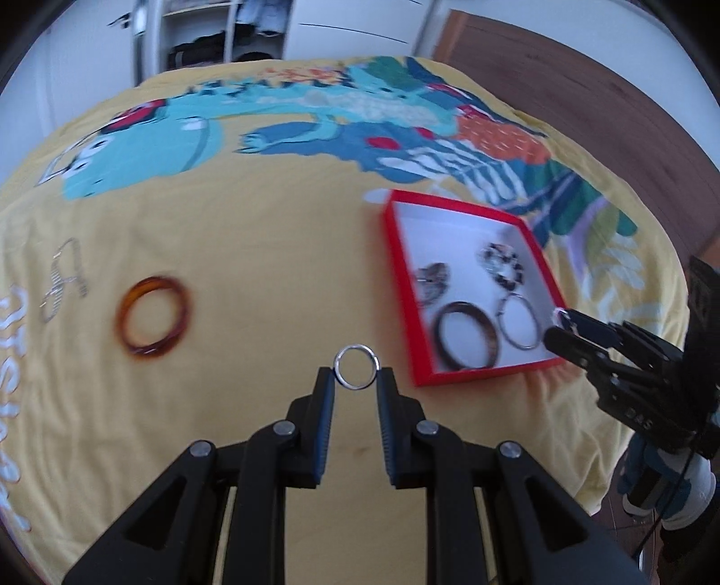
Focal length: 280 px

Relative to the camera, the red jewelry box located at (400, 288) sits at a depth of ten inches.
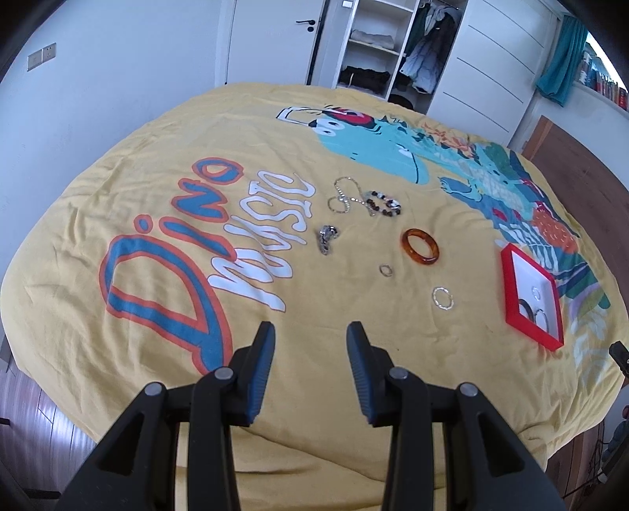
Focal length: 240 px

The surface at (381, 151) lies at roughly twenty-four inches from the camera.
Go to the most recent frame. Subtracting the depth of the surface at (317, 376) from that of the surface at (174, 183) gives six inches.
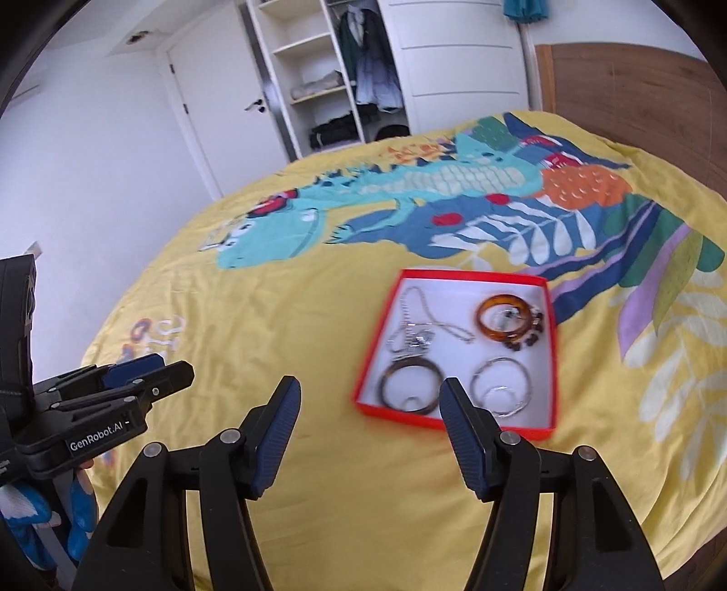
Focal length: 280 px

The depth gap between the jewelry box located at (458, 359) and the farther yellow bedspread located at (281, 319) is five inches.
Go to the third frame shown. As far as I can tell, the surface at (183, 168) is seventy-one inches from the camera.
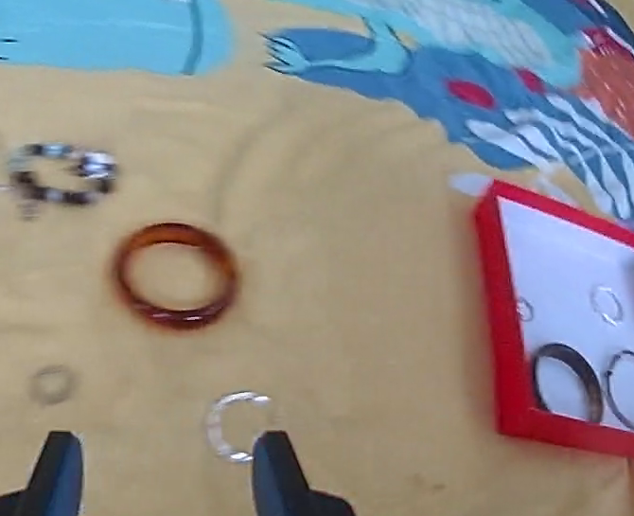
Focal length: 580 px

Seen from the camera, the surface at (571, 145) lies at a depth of twenty-five inches.
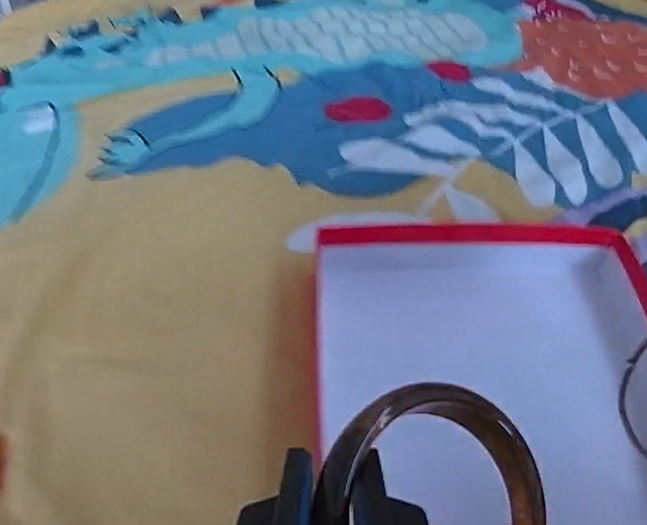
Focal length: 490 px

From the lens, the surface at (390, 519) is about three inches away.
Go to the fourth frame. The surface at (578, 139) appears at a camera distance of twenty-six inches.
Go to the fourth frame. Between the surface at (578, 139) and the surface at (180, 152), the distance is nineteen inches.
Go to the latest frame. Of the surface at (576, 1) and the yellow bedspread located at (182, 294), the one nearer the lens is the yellow bedspread located at (182, 294).
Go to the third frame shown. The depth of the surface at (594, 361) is nine inches.
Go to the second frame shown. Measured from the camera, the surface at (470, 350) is eleven inches away.
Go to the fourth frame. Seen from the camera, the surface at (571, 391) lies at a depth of sixteen inches.
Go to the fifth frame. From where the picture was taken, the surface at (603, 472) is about eight inches away.
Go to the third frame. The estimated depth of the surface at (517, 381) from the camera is eleven inches.
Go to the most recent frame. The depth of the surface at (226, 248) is thirteen inches.
